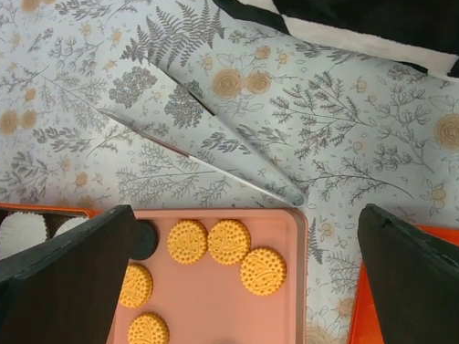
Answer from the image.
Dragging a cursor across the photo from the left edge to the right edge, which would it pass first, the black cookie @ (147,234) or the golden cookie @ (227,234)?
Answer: the black cookie
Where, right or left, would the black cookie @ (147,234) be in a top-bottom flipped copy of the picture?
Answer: left
